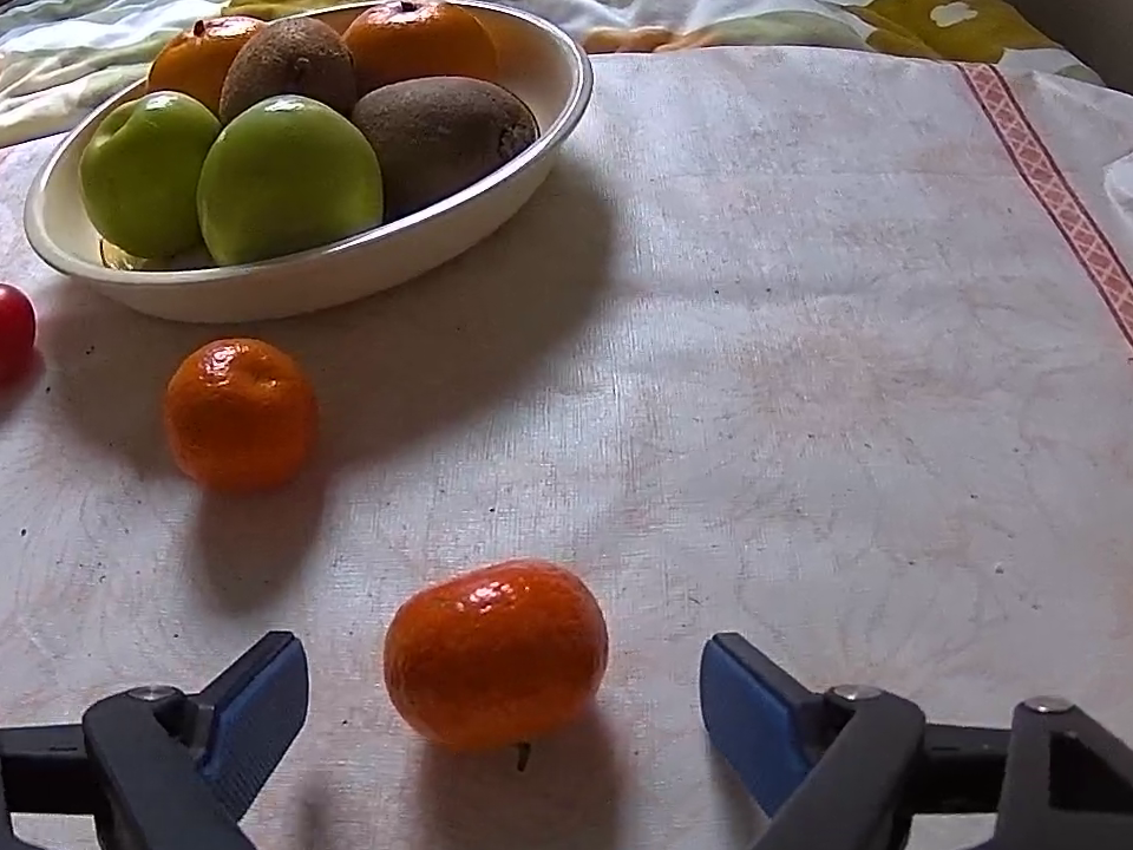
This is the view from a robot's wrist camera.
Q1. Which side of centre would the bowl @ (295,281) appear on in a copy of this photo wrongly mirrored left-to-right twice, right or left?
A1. left

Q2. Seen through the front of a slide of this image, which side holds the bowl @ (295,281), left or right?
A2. left

